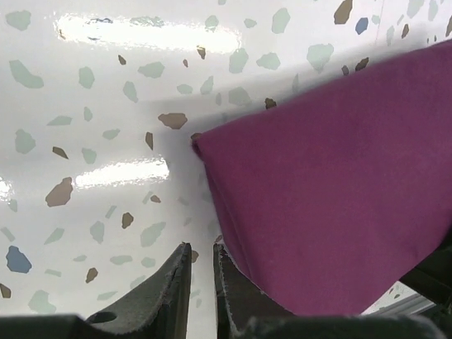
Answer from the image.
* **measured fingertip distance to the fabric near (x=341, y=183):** 14 cm
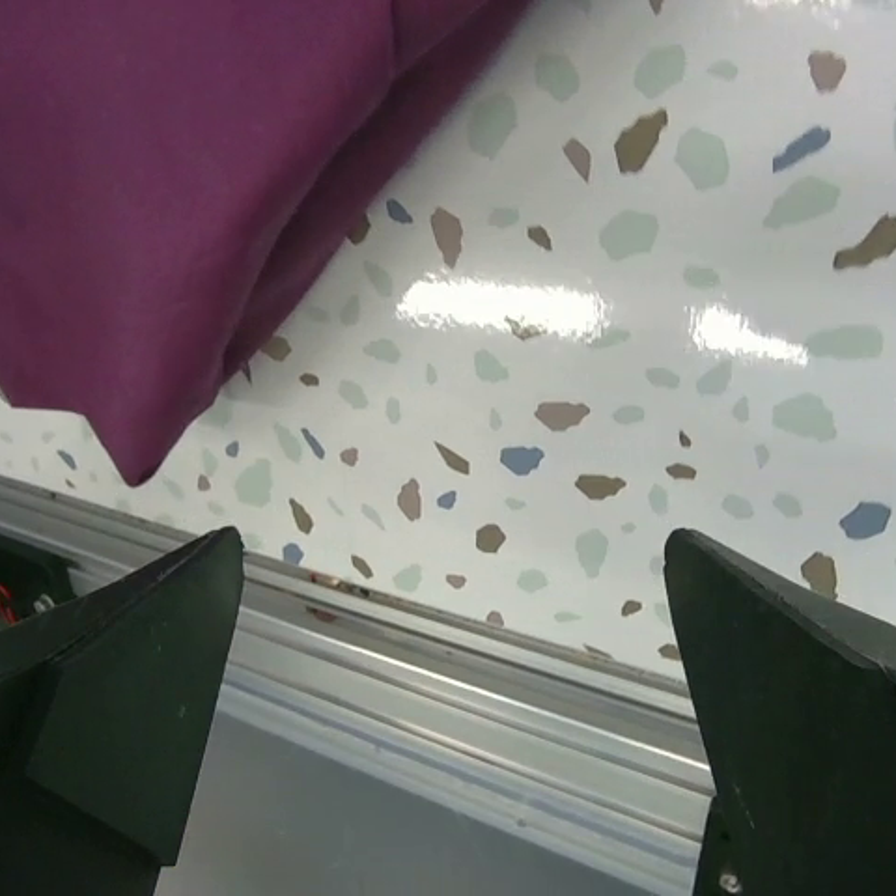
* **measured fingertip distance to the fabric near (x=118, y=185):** 18 cm
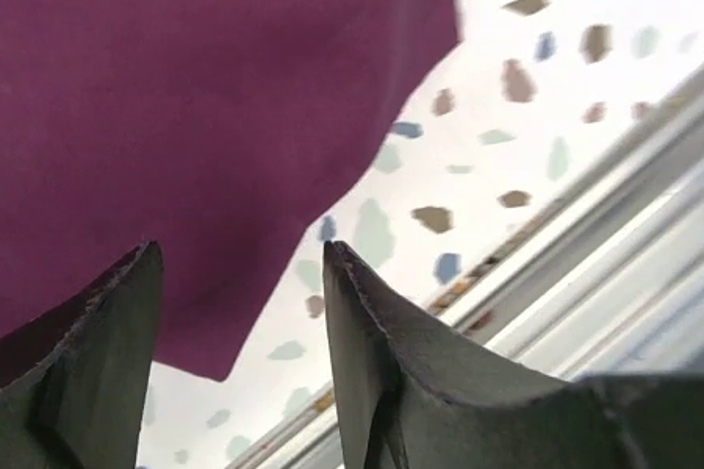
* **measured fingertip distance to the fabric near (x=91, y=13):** 7 cm
